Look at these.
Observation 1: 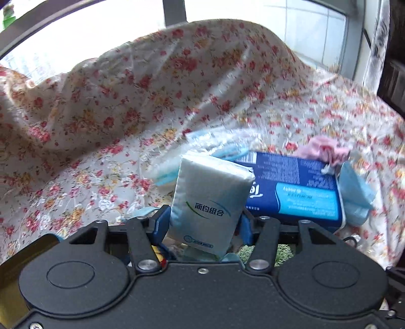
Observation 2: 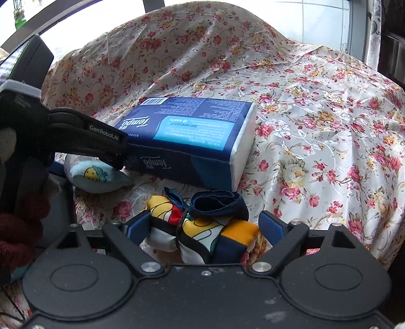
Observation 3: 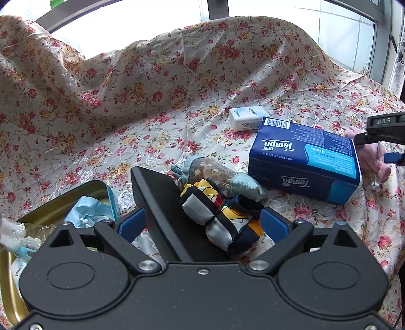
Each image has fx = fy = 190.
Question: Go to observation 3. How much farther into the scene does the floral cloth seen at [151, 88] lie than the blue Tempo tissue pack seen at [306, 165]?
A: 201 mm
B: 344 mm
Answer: A

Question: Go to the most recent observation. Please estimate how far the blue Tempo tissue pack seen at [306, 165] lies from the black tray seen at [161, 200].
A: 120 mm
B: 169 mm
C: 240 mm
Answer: B

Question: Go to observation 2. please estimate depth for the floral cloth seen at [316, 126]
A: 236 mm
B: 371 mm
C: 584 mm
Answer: A

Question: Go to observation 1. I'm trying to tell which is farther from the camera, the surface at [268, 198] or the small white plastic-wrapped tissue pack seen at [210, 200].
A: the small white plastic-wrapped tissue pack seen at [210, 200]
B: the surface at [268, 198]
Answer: B

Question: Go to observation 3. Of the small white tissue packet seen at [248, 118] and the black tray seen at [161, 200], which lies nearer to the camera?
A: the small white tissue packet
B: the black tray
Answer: B

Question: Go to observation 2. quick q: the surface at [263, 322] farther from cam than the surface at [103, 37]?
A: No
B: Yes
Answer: A

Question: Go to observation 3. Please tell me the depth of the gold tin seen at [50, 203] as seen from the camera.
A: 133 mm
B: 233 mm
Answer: B

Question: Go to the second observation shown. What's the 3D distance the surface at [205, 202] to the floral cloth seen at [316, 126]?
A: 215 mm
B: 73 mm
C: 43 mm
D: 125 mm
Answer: A

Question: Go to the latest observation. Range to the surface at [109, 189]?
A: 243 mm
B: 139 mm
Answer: A

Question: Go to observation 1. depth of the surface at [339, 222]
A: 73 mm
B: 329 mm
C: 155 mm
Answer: C

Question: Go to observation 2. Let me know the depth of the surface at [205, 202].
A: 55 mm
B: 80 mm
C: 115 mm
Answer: C

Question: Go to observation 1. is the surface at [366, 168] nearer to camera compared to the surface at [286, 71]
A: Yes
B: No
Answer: A

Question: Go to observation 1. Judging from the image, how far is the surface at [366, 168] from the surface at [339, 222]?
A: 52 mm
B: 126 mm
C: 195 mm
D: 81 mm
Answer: C

